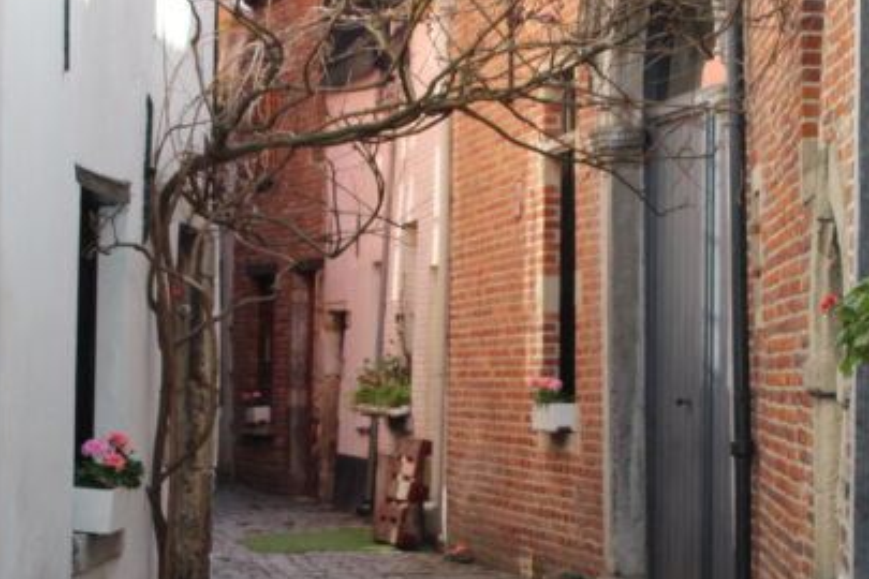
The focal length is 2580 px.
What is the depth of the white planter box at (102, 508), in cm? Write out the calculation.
Endpoints: (72, 511), (129, 511)
True size ~ 21.2 cm
Size in pixels = 129 - 72 = 57 px
Depth = focal length * true size / size in pixels = 2580 * 21.2 / 57 = 959.6 cm
